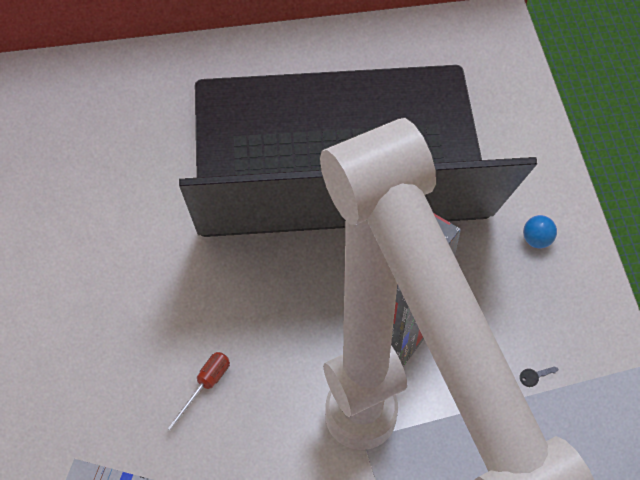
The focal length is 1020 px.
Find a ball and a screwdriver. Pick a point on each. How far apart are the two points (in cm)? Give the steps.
Ball: at (540, 231), depth ≈ 119.4 cm
Screwdriver: at (206, 379), depth ≈ 110.6 cm
Difference across the image ≈ 41.6 cm
Depth difference = 119.4 - 110.6 = 8.8 cm
Distance = √(difference across the image² + depth difference²) = √(41.6² + 8.8²) = 42.5 cm
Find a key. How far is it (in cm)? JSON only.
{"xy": [534, 375], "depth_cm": 113.1}
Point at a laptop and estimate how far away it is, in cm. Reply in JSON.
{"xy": [320, 120], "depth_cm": 131.2}
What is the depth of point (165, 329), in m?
1.162
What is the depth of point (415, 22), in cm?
142.2
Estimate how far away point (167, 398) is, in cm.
111.7
